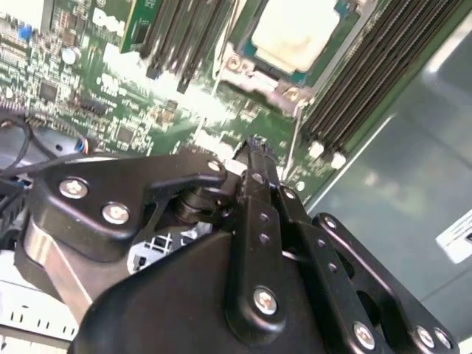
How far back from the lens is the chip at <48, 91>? 20.4 cm.
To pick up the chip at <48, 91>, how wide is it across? 1.2 cm.
